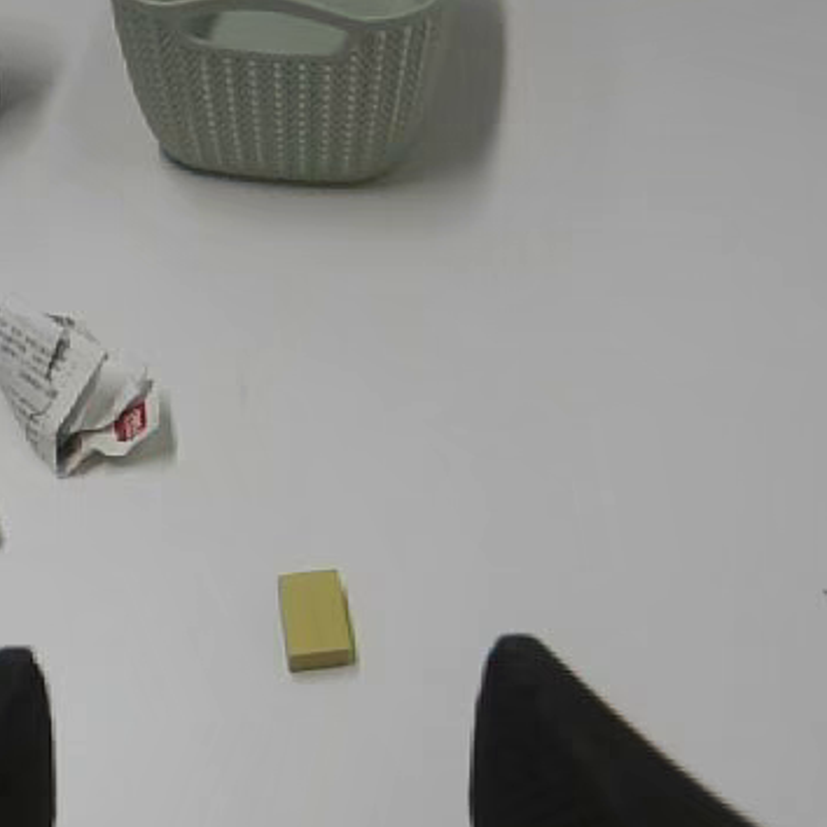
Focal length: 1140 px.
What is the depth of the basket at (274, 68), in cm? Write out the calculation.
True size ~ 13.4 cm
Edge pixels: (131, 80), (438, 80)
Size in the image = 438 - 131 = 307 px
Distance from the camera = focal length * true size / size in the image = 1140 * 13.4 / 307 = 49.8 cm
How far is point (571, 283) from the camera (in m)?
0.486
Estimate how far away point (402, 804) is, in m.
0.348
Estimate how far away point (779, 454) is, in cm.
42.7
